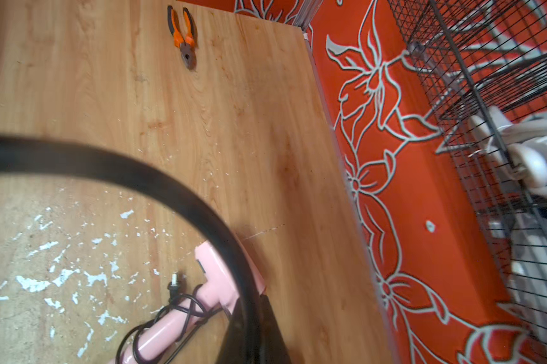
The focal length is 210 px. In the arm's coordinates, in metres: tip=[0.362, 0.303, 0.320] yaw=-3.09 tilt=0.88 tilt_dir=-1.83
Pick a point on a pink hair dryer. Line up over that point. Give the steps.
Pink hair dryer: pixel (158, 333)
Spot straight below the gripper: (191, 282)
Gap right in the image ≈ -0.041 m
Gap up in the image ≈ -0.059 m
Image right, in the arm's axes = (cos(yaw), sin(yaw)) = (cos(-3.09), sin(-3.09)) = (-0.999, -0.052)
Image up, in the arm's axes = (-sin(yaw), cos(yaw)) = (0.052, -0.999)
Move = gap right · image right + gap up · image up = -0.041 · (-0.999, -0.052) + (-0.059) · (0.052, -0.999) = (0.038, 0.061) m
New position = tip + move = (0.362, 0.303) + (0.038, 0.061) = (0.400, 0.364) m
Length of the move = √(0.038² + 0.061²) = 0.072 m
Lined up before moving (within 0.02 m)? 0.072 ≥ 0.02, so no
